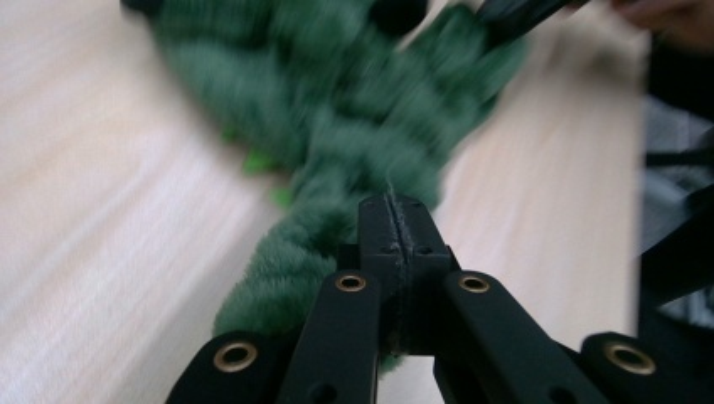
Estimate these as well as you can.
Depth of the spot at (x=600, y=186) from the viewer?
Around 21.6 cm.
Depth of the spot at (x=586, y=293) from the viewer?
Around 17.9 cm.
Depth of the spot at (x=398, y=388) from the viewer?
Around 13.6 cm.
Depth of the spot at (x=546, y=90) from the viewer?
Around 24.5 cm.
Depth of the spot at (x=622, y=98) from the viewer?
Around 26.4 cm.
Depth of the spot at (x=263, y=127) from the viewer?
Around 15.9 cm.
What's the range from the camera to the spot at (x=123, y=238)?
Roughly 13.5 cm.
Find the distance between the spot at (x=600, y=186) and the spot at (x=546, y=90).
Approximately 7.4 cm.
